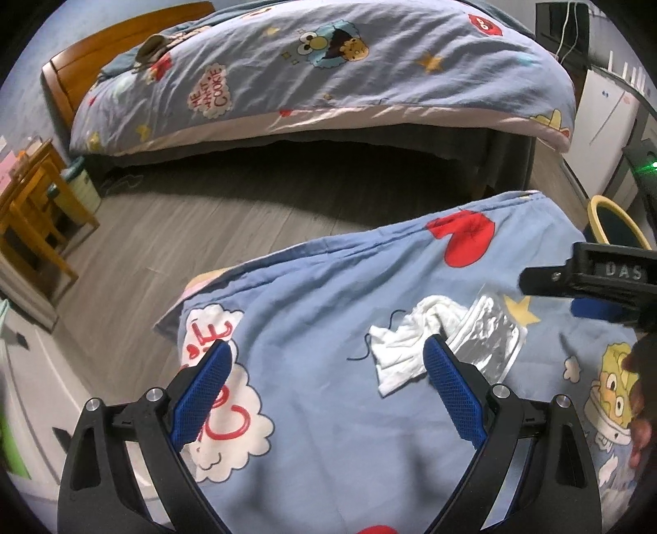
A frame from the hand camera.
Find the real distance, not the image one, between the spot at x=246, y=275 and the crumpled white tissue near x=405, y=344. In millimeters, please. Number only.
148
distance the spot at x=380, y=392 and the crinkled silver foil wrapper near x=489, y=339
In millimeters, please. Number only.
97
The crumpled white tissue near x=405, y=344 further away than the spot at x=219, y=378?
Yes
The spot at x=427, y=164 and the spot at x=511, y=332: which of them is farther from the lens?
spot at x=427, y=164
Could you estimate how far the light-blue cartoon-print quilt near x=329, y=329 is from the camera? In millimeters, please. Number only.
197
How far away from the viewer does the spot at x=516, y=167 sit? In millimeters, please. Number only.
401
